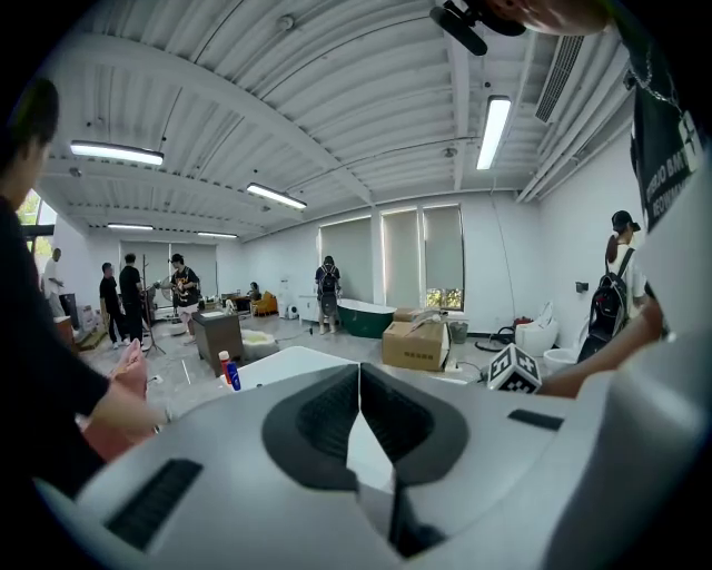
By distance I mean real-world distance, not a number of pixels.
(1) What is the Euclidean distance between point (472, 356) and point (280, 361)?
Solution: It comes to 2.470 metres.
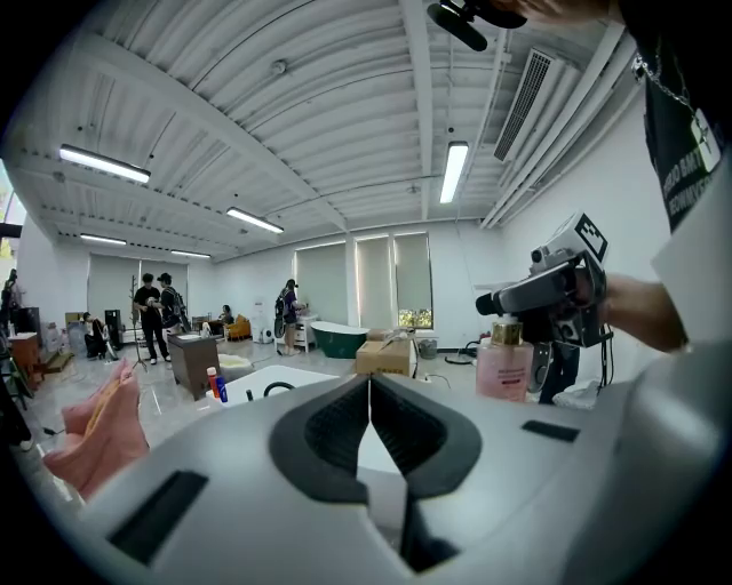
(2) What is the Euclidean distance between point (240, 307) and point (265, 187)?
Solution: It comes to 4.336 metres.
